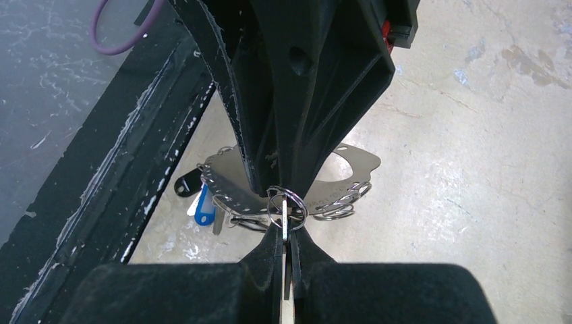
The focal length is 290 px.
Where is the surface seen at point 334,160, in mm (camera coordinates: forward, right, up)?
(287, 42, 5)

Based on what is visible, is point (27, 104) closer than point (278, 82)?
No

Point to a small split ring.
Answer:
(287, 206)

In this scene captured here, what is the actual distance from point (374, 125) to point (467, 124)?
94 mm

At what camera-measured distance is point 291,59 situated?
8.8 cm

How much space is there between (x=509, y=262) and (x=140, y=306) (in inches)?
12.14

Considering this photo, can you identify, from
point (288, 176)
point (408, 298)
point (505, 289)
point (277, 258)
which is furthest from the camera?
point (505, 289)

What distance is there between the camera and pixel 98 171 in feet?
0.95

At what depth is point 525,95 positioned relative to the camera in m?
0.30

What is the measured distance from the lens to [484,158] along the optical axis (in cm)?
28.3

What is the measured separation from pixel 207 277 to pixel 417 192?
27.4 centimetres

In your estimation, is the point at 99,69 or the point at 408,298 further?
the point at 99,69

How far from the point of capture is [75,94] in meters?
0.32

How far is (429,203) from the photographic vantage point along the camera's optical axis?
0.889 ft

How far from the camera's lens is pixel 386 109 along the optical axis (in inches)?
12.01

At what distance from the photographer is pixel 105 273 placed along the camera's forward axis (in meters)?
0.03

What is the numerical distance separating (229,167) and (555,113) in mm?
332

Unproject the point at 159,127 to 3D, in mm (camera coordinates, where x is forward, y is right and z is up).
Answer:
(306, -138, 41)
